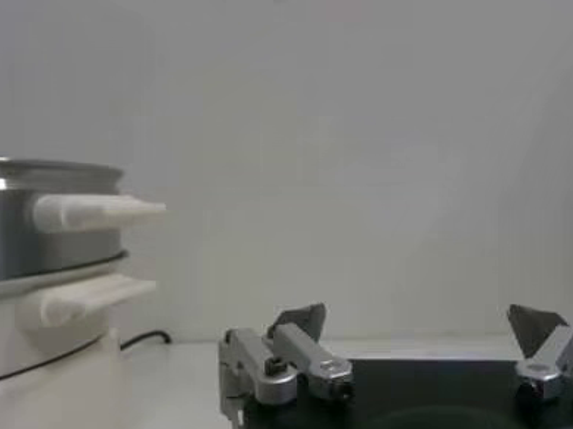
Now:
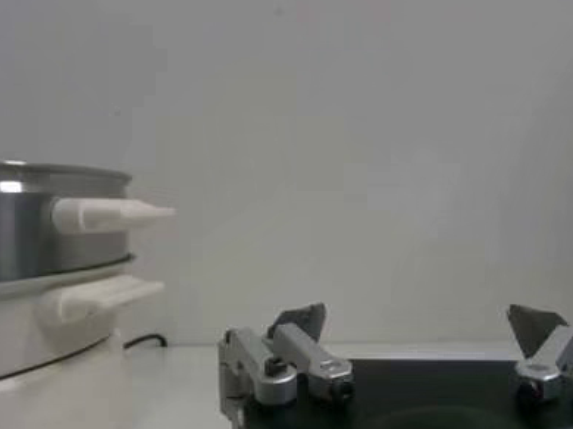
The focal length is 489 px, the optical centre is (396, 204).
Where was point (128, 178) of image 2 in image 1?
[118, 173]
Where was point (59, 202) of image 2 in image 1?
[40, 199]
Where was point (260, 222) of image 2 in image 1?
[262, 217]
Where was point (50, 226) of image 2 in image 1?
[31, 225]
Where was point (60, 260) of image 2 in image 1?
[45, 260]
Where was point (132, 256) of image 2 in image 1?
[126, 253]
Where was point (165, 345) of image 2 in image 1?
[169, 342]
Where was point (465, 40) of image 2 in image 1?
[469, 25]
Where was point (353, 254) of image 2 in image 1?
[357, 248]
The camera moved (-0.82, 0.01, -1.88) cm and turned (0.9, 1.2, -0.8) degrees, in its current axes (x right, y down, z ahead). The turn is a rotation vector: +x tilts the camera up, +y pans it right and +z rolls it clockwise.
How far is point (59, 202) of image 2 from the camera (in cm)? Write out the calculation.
In image 1: (40, 199)
Lens distortion: small
With the camera's turn undone = (40, 199) rotated by (-0.9, -1.2, 0.8) degrees = (24, 202)
Disparity in x = 24 - 59 = -35 px
Pixels from centre = 24 - 396 = -372 px
Depth = (focal length · move right - pixels from centre · move ahead) / disparity = (489 · (-0.82) - (-372) · (-1.88)) / (-35) = (-400.98 - 699.36) / (-35) = -1100.34 / (-35) = 31.4 cm
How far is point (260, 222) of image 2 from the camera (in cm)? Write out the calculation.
In image 1: (262, 217)
Lens distortion: small
With the camera's turn undone = (262, 217) rotated by (-0.9, -1.2, 0.8) degrees = (251, 223)
Disparity in x = 251 - 260 = -9 px, too small to triangulate
Depth ≈ 68.3 cm
